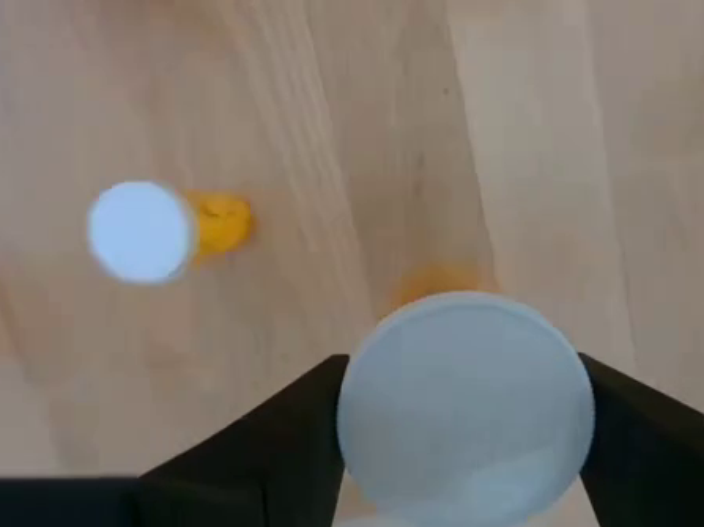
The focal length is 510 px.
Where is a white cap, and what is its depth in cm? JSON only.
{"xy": [140, 219], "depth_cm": 12.8}
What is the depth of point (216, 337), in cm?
19.5
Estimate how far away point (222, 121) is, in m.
0.181
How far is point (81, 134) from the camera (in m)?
0.183
